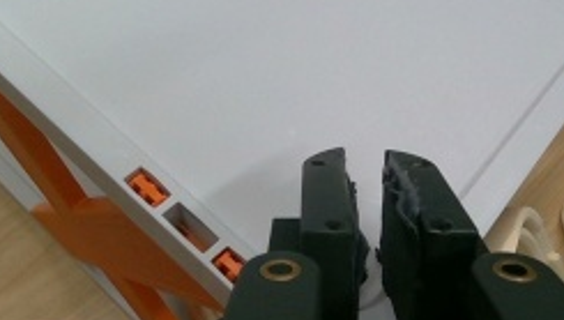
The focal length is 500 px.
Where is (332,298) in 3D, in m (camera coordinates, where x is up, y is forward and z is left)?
(-0.023, 0.080, -0.008)

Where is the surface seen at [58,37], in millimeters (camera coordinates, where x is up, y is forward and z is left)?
(31, 133, 57)

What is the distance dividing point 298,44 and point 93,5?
0.058 m

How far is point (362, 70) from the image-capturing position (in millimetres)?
150

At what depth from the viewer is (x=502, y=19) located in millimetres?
170

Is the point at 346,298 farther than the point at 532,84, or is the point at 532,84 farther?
the point at 532,84

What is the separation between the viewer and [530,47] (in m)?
0.165

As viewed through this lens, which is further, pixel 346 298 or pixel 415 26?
pixel 415 26

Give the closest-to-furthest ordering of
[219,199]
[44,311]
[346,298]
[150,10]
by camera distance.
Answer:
[346,298], [219,199], [150,10], [44,311]

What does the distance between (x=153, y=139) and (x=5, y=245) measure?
0.657 ft

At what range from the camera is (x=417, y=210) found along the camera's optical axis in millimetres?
83

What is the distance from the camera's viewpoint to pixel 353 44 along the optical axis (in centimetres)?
15.7

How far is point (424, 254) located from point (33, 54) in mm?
101

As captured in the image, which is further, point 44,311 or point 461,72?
point 44,311

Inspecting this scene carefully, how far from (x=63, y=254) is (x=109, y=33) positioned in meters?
0.176

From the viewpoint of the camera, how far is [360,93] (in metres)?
0.144

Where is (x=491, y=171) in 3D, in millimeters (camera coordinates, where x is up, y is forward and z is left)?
(-3, 128, -55)

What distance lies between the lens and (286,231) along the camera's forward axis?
91 millimetres

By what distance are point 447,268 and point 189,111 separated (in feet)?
0.250

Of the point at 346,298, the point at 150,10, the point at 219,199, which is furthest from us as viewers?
the point at 150,10

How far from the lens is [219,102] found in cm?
13.2

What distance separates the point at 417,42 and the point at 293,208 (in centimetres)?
7.9

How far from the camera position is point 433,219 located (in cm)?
8.0
